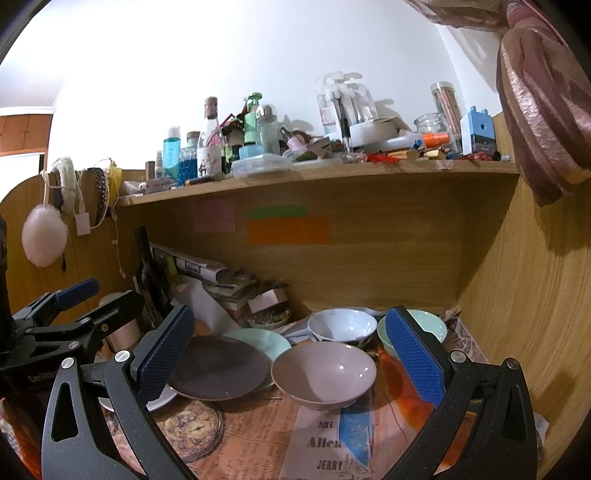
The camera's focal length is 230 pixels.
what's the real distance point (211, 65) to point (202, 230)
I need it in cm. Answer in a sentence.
Point (211, 65) and point (202, 230) sit about 51.1 cm from each other.

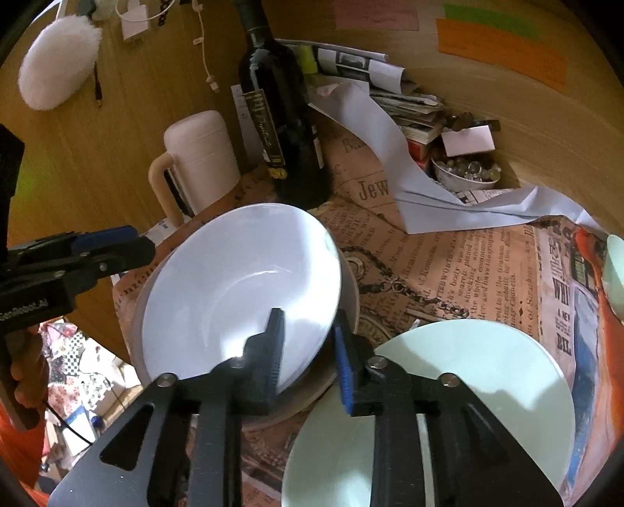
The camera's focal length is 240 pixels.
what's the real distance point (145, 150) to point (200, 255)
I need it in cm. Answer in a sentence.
Point (145, 150) and point (200, 255) sit about 20.5 cm from each other.

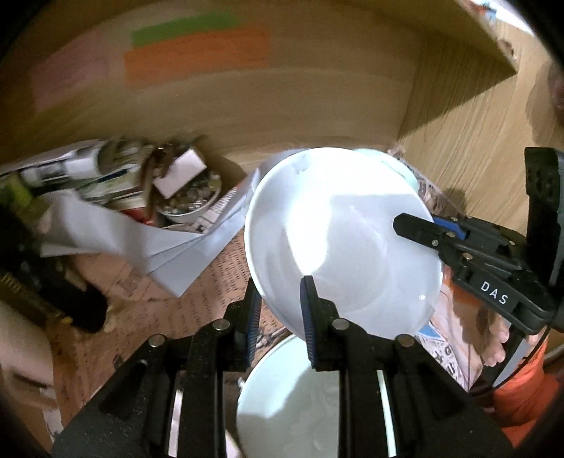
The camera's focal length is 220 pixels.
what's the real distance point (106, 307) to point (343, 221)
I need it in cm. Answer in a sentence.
Point (106, 307) and point (343, 221) sit about 30.8 cm from each other.

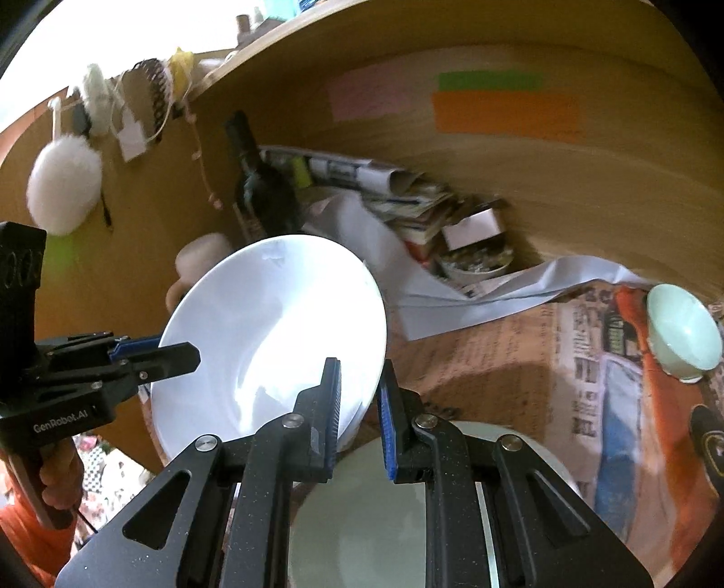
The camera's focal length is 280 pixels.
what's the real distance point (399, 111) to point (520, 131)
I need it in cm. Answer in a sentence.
Point (399, 111) and point (520, 131) sit about 17.9 cm from each other.

